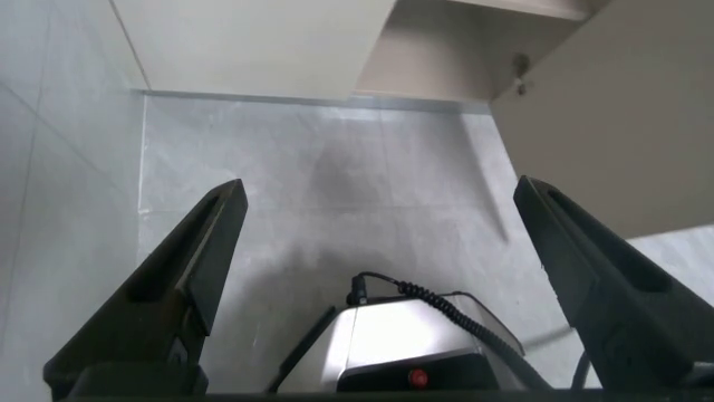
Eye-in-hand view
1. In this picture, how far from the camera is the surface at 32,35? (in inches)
It's about 14.9 inches away.
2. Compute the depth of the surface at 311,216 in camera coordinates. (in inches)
Somewhere near 32.1 inches.
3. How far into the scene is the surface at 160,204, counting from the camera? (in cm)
It's about 72.7 centimeters away.
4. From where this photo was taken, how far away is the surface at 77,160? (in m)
Looks like 0.483 meters.
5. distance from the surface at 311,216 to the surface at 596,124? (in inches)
~23.3 inches
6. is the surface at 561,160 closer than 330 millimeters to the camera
Nope.
